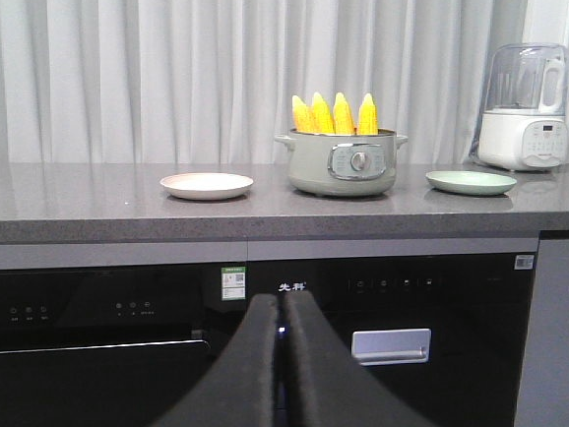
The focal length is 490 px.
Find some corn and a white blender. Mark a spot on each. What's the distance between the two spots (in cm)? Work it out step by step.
Corn: at (367, 115), depth: about 112.0 cm
White blender: at (523, 137), depth: about 137.8 cm
Gap across the image: about 47.8 cm
Depth gap = 137.8 - 112.0 = 25.8 cm
Straight-line distance = sqrt(gap across the image^2 + depth gap^2) = sqrt(47.8^2 + 25.8^2) = 54.3 cm
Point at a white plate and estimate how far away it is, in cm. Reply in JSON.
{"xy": [464, 186], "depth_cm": 107.2}
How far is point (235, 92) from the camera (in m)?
1.423
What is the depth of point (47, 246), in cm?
83.5
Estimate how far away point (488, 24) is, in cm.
149.8
